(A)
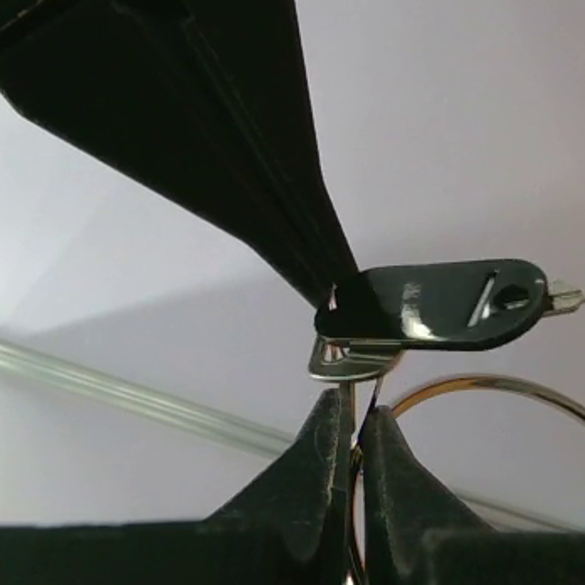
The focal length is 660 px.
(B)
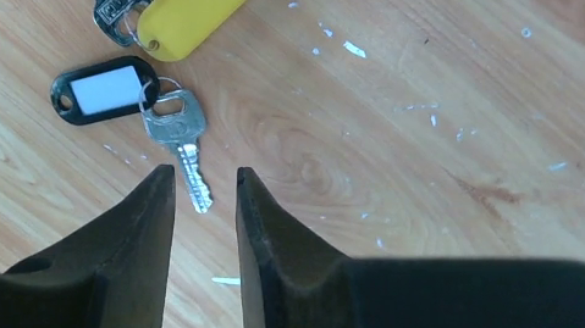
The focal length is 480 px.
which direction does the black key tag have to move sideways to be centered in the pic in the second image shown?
right
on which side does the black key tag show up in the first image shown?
right
